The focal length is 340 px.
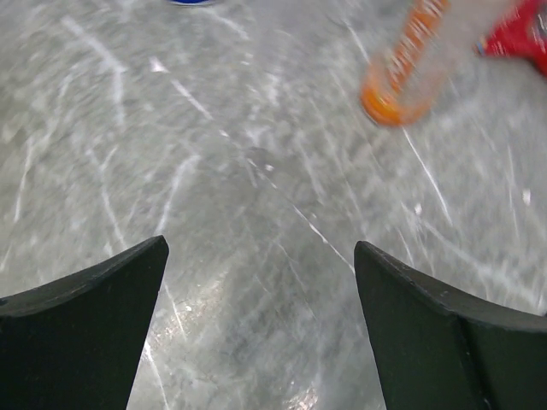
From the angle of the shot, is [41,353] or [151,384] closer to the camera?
[41,353]

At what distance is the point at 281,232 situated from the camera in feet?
0.97

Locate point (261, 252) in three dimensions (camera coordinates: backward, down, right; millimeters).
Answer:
(-291, 39, -9)

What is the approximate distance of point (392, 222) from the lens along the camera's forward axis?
30.2cm

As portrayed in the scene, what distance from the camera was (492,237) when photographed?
0.30 metres

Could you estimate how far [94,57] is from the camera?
345 millimetres

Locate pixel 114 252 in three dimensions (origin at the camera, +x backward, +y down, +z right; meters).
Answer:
(-0.288, 0.039, -0.136)

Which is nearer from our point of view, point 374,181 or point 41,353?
point 41,353

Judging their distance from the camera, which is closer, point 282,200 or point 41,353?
point 41,353

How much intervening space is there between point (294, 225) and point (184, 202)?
101 millimetres

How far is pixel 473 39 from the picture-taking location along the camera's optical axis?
22.5cm

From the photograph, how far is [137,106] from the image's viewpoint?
1.082 ft

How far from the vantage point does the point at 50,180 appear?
0.30 metres

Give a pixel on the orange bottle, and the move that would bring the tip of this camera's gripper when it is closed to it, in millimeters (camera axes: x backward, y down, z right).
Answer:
(402, 77), offset (-114, -121, 109)

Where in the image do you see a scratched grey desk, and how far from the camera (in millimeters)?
(214, 171), 312 millimeters

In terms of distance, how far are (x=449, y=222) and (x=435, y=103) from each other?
12.5 cm

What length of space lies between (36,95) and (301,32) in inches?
11.02

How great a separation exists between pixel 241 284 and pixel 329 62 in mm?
244

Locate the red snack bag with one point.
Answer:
(521, 35)

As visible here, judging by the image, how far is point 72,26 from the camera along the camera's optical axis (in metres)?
0.36
